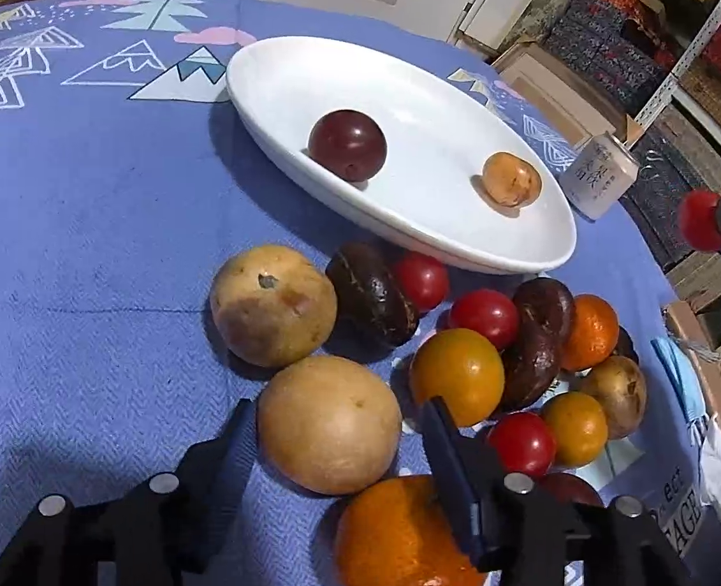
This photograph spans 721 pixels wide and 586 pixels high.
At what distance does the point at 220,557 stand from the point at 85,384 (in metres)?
0.07

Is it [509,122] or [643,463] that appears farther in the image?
[509,122]

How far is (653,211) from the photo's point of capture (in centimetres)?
99.8

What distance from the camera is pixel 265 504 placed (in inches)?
4.28

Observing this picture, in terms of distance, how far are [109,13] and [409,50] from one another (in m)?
0.39

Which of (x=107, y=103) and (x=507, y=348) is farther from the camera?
(x=107, y=103)

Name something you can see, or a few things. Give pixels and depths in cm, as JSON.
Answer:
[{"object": "large tan round fruit", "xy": [329, 425], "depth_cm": 10.2}, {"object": "big orange", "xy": [402, 553], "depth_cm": 8.4}]

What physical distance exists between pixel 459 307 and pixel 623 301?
23.8 cm

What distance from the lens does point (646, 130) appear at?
97.2cm

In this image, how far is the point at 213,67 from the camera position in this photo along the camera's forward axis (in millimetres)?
254

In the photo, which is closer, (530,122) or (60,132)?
(60,132)

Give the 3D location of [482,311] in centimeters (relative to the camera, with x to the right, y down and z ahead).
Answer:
(5.4, 0.8, 16.6)

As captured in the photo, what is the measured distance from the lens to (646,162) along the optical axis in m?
0.99

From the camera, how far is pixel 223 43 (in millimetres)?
284

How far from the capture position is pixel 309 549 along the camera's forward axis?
10.5 cm

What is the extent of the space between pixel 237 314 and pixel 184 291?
3.9 centimetres

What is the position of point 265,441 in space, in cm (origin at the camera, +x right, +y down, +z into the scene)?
(-2.7, 4.2, 10.4)

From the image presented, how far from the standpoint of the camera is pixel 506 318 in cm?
16.4
